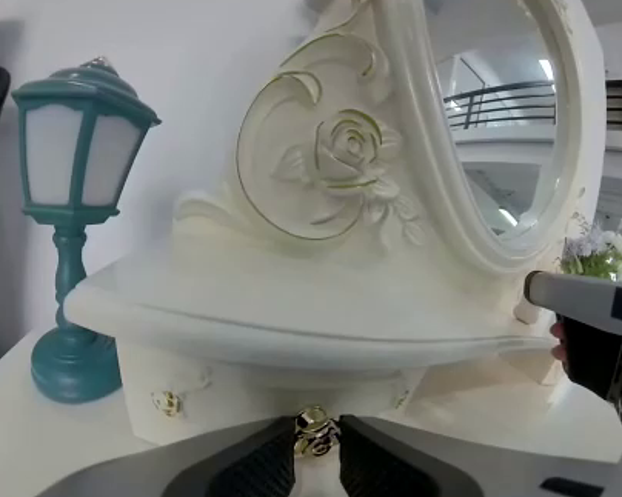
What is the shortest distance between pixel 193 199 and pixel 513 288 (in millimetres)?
470

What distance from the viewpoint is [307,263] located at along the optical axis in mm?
202

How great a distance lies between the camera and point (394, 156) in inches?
8.24

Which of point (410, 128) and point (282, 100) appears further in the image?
point (410, 128)

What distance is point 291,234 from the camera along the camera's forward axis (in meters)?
0.191

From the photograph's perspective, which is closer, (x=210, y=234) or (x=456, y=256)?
(x=210, y=234)

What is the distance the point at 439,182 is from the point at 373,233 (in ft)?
0.280

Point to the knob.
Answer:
[316,434]

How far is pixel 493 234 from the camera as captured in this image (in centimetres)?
26.2

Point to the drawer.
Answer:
[236, 386]

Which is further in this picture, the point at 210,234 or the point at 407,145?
the point at 407,145

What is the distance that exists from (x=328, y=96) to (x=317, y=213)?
98 mm

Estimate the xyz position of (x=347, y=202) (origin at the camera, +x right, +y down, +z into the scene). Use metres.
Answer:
(0.030, -0.040, 0.198)

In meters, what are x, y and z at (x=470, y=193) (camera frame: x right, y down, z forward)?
(0.174, -0.068, 0.231)

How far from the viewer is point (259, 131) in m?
0.165

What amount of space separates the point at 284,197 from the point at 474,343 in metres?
0.167

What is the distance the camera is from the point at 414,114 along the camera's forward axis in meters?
0.193

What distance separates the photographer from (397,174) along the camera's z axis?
0.708 ft

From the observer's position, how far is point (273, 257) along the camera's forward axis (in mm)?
192
